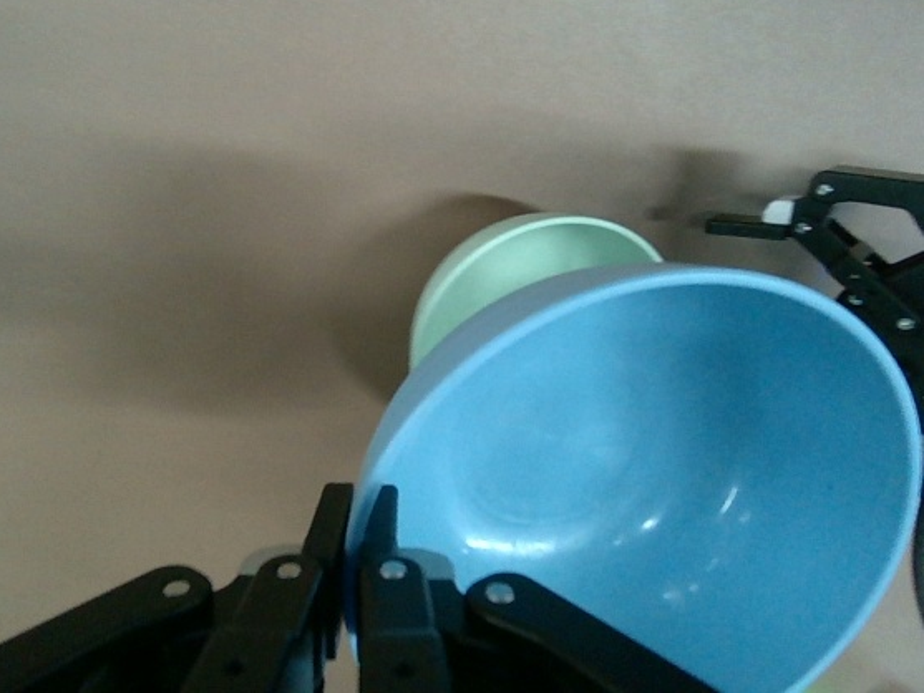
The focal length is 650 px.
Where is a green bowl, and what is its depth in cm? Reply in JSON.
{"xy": [518, 254], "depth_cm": 32.7}
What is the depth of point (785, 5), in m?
0.316
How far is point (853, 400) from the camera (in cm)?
14.9
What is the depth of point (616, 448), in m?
0.191
